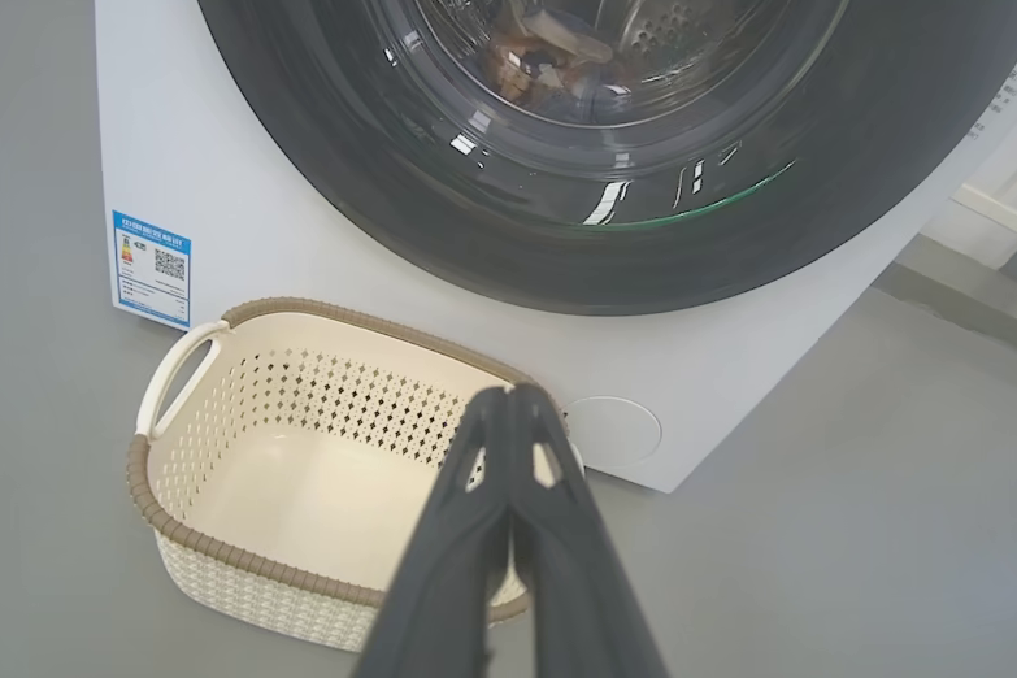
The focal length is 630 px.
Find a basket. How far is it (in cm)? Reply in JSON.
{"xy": [287, 457], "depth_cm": 54.8}
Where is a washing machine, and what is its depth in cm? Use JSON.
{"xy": [408, 74], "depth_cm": 40.7}
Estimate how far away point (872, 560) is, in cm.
70.9
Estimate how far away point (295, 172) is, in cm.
45.8
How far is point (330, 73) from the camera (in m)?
0.386
